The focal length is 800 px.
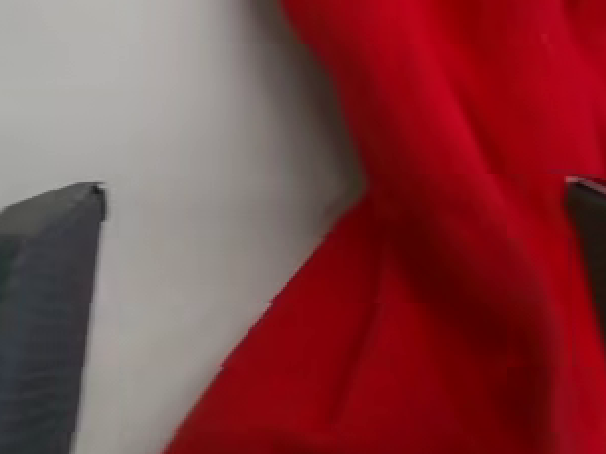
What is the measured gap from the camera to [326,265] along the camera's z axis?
0.131 meters

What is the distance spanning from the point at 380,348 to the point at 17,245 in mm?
57

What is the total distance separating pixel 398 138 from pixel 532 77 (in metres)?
0.030

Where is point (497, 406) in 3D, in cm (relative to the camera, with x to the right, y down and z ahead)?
(2.6, 2.4, 11.2)

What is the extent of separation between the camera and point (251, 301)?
12.7cm

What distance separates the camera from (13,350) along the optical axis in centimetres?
6.7

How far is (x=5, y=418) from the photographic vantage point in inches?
2.55

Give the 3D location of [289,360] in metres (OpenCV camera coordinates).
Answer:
(-0.002, 0.020, 0.123)

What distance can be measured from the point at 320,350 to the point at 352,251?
1.7cm

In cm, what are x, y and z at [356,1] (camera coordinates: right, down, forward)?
(0.9, -3.6, 12.5)

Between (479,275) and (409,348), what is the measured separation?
0.014 meters

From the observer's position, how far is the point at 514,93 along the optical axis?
0.133 m

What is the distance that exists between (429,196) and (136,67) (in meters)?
0.055

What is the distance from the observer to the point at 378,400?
0.358ft

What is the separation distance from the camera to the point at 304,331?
126 millimetres

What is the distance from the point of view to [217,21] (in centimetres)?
13.8

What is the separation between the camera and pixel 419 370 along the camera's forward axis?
11.3 cm
